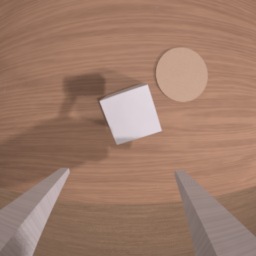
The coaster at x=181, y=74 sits 219mm from the camera.
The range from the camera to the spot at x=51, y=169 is 288mm.
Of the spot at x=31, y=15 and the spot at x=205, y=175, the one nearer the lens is the spot at x=31, y=15.
